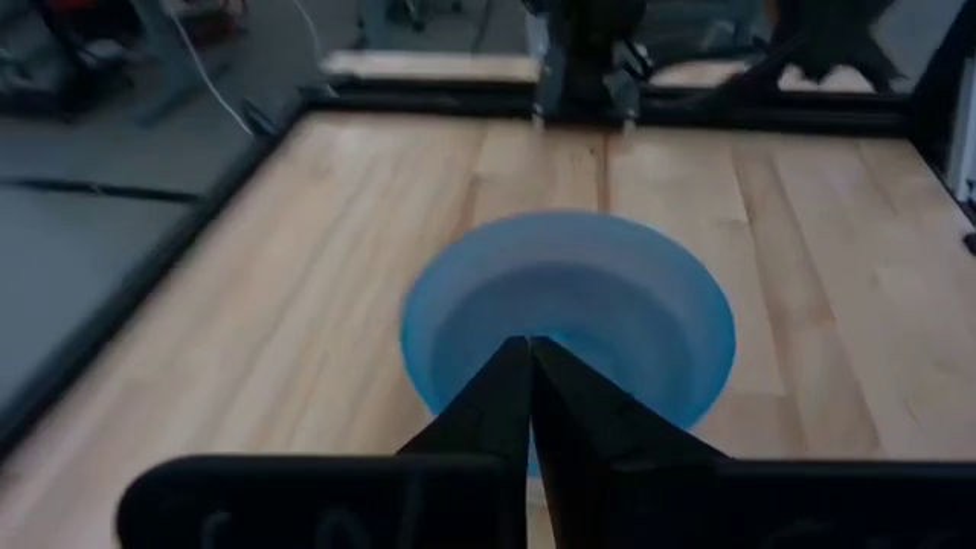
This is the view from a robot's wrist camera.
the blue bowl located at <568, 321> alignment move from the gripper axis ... right 4.1 cm, down 8.5 cm
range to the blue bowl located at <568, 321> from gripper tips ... 22.9 cm
